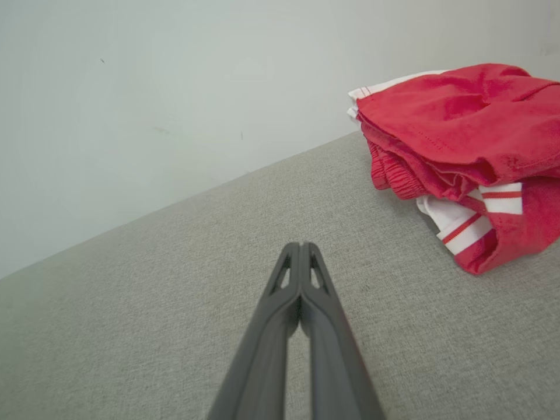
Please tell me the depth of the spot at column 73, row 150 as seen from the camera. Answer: 0.684 meters
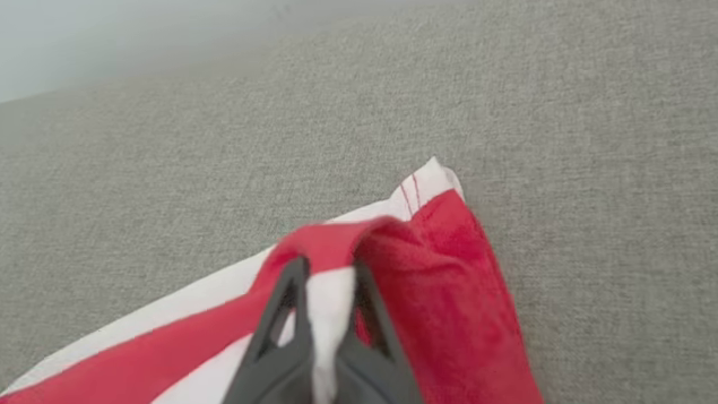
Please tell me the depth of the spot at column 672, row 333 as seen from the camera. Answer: 0.152 meters
